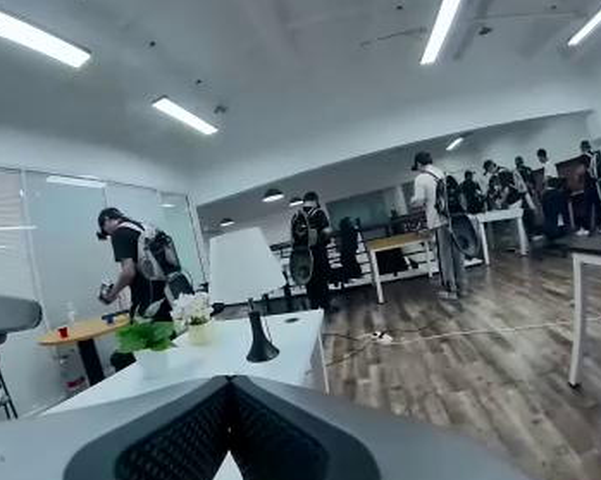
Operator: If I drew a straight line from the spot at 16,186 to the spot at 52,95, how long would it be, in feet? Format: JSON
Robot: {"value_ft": 4.2}
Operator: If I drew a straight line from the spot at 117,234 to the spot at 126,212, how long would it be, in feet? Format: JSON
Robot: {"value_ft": 5.9}
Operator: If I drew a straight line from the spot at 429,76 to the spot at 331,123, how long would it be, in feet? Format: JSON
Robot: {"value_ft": 5.6}
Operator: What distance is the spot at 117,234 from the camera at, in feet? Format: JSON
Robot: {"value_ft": 4.8}
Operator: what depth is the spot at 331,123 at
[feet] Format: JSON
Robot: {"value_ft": 13.1}
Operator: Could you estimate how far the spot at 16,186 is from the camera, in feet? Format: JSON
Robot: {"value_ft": 4.9}
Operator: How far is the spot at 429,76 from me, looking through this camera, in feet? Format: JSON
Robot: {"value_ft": 11.8}
